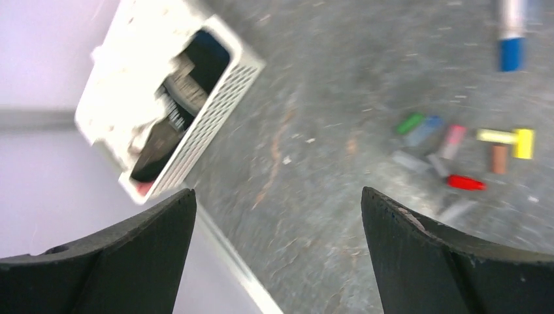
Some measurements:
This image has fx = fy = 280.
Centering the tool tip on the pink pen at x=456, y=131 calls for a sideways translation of 199 mm right.
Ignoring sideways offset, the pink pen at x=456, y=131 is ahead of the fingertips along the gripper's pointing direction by 140 mm.
